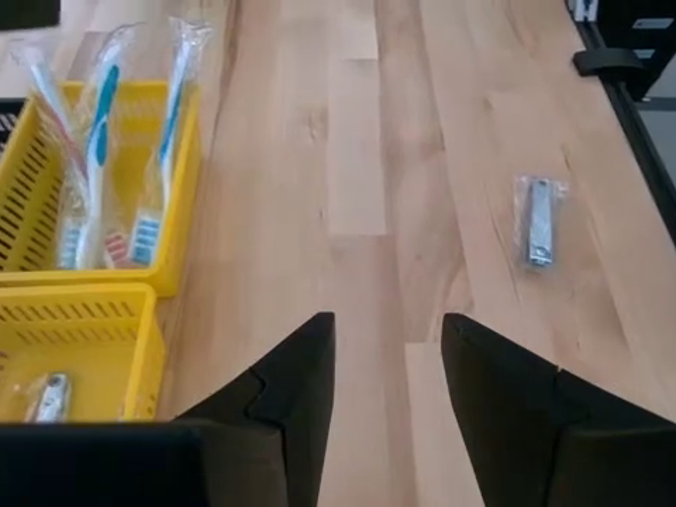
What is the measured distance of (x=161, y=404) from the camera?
10.27 inches

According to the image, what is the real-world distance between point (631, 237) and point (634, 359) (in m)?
0.092

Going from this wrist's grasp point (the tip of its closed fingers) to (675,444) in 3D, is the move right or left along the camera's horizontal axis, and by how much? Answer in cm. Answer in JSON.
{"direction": "right", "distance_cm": 1.6}

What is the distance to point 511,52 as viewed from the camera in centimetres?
42.0

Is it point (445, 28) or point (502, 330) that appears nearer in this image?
point (502, 330)

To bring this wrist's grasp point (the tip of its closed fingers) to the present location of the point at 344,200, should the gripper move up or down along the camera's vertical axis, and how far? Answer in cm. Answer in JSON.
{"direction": "up", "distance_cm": 5.9}

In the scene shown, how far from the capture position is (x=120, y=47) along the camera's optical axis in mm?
306

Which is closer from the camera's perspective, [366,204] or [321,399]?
[321,399]

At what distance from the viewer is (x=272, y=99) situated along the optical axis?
0.390m

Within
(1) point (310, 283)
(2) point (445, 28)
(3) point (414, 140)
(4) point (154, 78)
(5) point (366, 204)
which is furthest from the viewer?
(2) point (445, 28)

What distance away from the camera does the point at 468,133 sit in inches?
14.45

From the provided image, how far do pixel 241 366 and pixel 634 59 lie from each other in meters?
0.422

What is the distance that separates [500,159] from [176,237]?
245mm

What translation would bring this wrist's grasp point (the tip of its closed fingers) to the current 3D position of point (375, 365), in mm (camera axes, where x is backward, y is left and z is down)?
(-162, -9, 47)

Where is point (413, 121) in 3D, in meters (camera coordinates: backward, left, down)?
(-0.374, -0.062, -0.108)

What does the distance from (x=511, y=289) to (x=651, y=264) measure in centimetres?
10.2

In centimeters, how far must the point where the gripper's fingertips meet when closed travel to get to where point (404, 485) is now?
16.6

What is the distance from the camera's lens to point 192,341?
28.0cm

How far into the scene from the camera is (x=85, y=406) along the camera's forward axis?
0.848 feet

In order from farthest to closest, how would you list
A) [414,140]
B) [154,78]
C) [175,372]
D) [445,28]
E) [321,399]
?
[445,28] → [154,78] → [414,140] → [175,372] → [321,399]

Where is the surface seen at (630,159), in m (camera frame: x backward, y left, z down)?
(-0.351, -0.230, -0.074)

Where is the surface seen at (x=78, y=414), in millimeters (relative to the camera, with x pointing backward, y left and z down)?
(-256, 145, 90)

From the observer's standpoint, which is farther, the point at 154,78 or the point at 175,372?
the point at 154,78

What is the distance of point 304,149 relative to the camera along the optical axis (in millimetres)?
360

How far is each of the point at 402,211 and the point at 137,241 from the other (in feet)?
0.577

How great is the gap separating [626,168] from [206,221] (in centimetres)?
32.1

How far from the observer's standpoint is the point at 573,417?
58 millimetres
